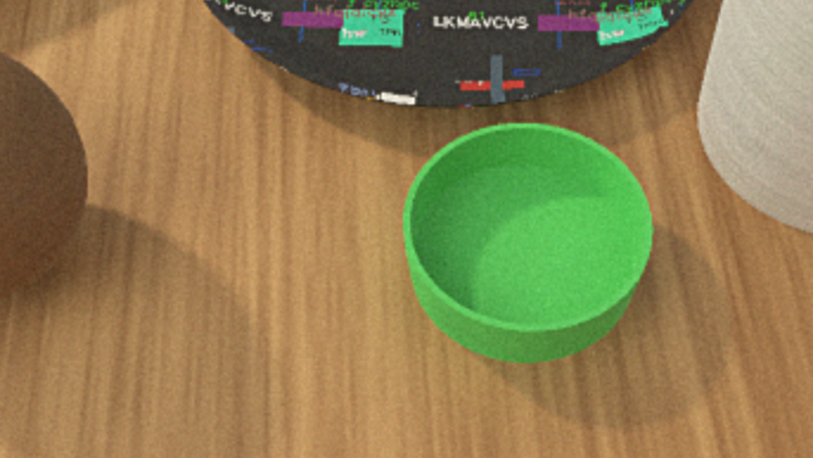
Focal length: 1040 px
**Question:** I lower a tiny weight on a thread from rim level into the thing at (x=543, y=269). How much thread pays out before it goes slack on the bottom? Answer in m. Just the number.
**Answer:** 0.014

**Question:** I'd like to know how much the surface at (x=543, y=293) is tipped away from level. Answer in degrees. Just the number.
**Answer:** 0

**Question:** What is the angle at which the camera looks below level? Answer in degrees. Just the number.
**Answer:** 56

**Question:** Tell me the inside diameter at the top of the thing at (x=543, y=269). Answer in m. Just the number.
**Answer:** 0.058

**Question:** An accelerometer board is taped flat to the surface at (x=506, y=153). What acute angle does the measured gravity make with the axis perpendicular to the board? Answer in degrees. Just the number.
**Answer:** 85

